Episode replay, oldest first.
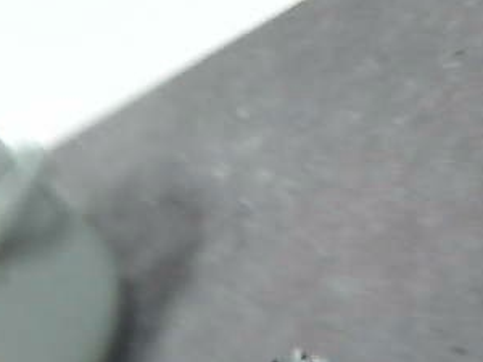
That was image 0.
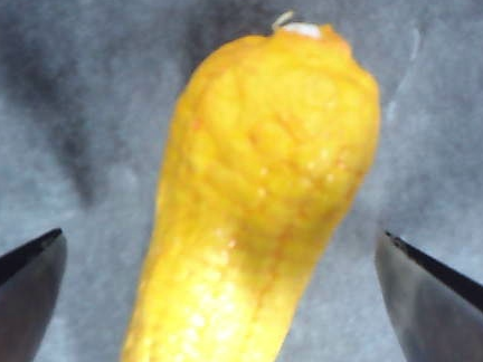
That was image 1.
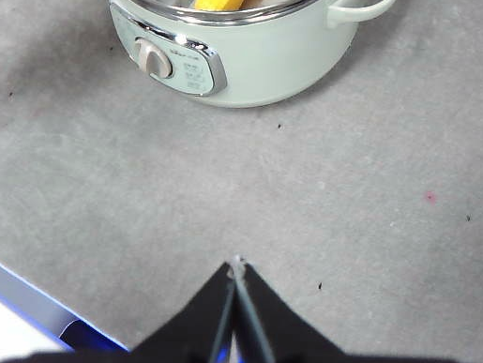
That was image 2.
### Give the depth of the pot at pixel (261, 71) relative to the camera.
about 14.5 in

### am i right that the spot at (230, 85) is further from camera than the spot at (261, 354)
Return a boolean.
true

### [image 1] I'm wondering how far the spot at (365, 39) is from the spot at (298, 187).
about 1.9 in

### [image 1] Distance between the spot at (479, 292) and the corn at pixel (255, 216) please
about 1.8 in

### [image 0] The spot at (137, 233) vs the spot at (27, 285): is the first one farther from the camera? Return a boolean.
true

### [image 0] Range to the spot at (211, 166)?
about 21.7 in

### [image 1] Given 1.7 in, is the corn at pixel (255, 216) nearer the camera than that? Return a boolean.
false

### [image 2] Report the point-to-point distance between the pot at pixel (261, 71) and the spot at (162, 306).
about 9.0 in

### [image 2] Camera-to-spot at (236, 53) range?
about 13.7 in

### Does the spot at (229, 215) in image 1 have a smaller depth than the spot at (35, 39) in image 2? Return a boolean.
true

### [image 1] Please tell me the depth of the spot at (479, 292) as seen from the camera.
about 4.0 in

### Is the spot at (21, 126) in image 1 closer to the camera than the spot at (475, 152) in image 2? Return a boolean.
true

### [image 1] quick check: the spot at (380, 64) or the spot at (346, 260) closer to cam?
the spot at (380, 64)

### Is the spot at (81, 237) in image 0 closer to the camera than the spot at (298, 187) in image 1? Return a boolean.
false

